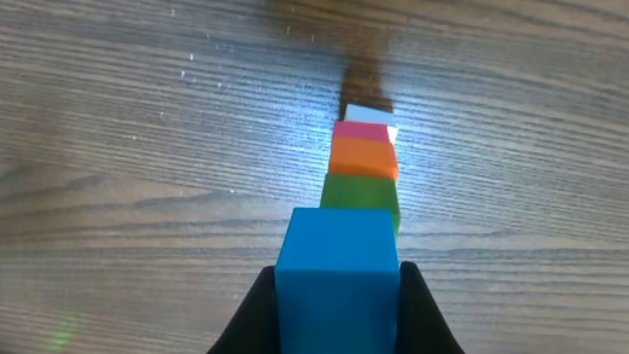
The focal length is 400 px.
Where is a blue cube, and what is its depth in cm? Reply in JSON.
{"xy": [338, 263], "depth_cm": 8.6}
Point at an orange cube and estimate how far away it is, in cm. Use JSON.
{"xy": [360, 157], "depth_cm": 15.3}
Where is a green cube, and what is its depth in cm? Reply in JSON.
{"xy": [351, 191], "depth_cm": 13.8}
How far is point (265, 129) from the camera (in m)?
0.225
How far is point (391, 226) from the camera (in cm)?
9.8
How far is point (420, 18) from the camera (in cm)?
19.7
